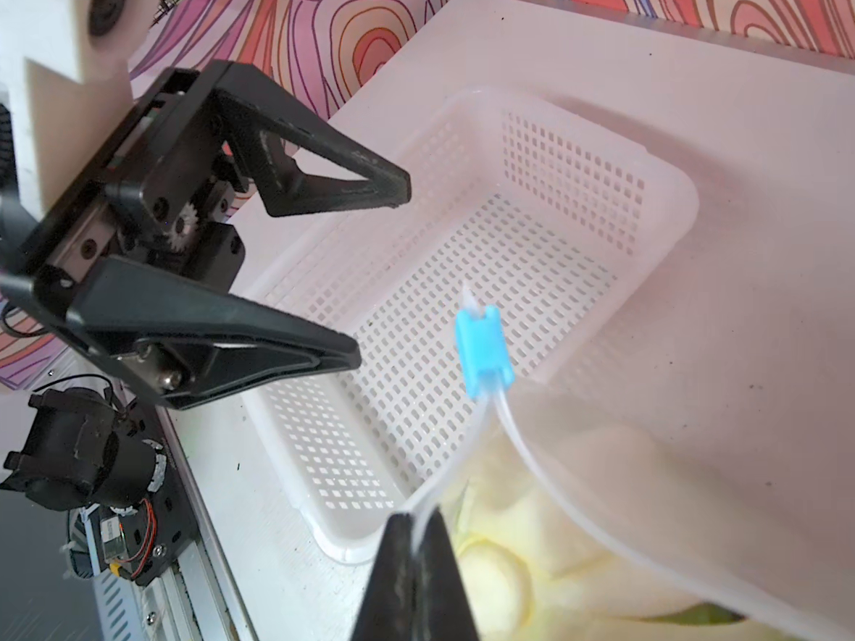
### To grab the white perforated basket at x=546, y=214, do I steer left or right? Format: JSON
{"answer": "right"}

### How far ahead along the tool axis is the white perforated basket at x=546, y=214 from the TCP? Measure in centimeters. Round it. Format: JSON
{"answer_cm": 41}

